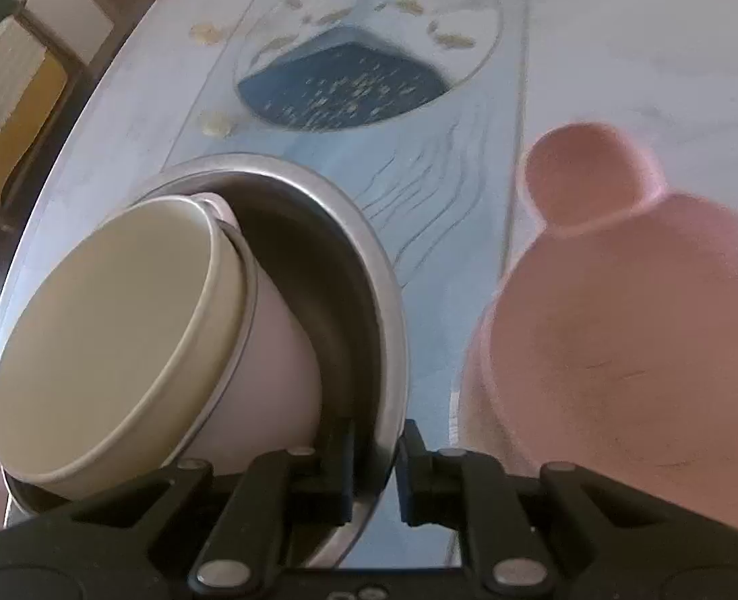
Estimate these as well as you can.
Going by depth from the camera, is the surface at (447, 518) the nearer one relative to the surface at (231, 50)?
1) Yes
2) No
1

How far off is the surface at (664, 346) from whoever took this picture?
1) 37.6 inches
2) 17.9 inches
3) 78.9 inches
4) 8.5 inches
4

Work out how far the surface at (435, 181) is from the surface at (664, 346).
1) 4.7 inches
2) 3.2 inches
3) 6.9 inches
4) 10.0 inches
3

